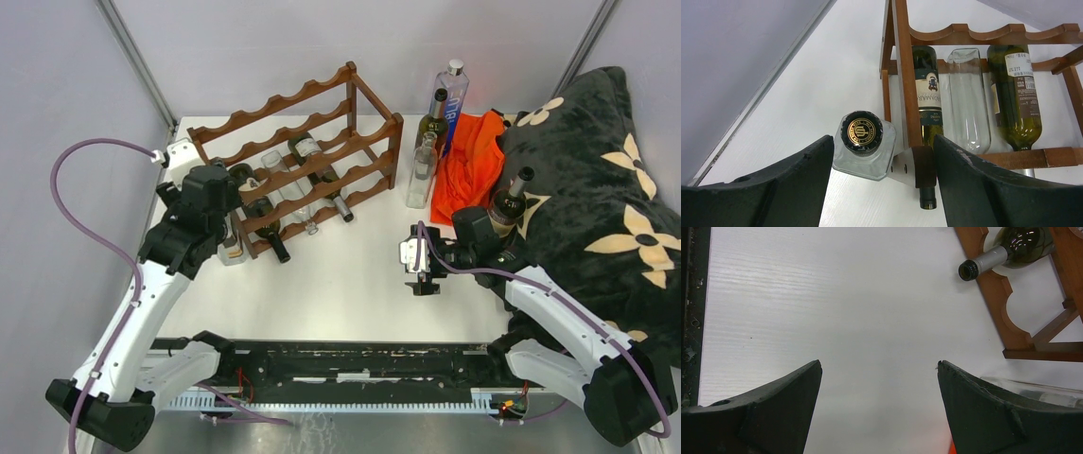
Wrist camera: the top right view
How far am I from the bottle seen at 861,133, measured at the fingertips? I need it in centimeters. A rough figure will do. Reply in plain English.
Answer: 2 centimetres in a straight line.
